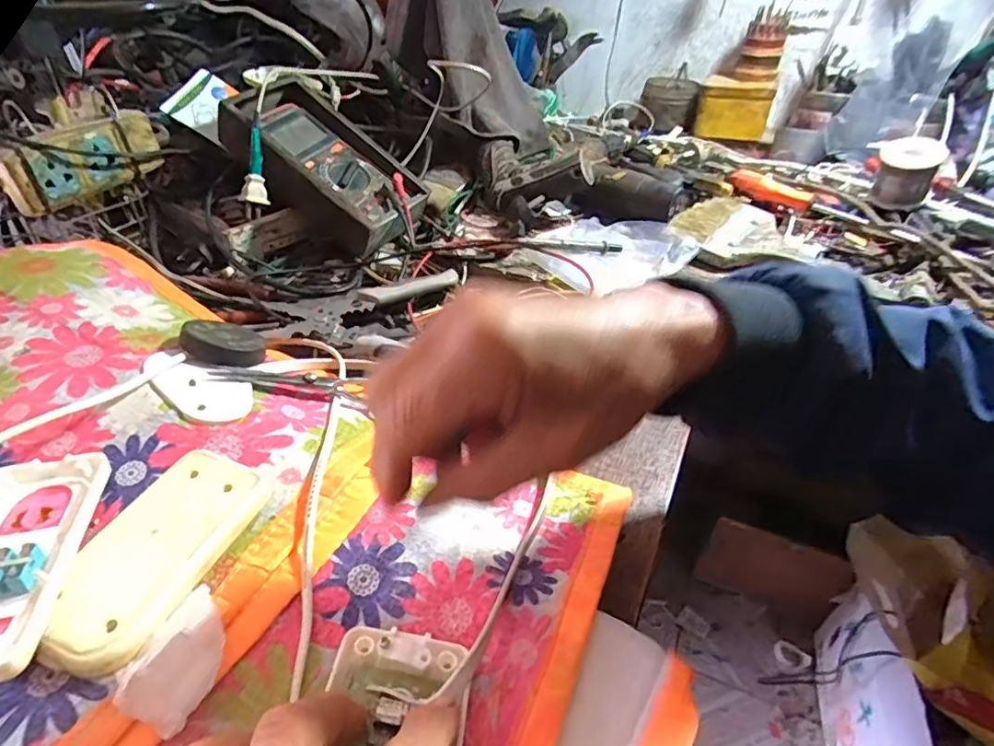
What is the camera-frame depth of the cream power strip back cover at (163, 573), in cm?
27.4
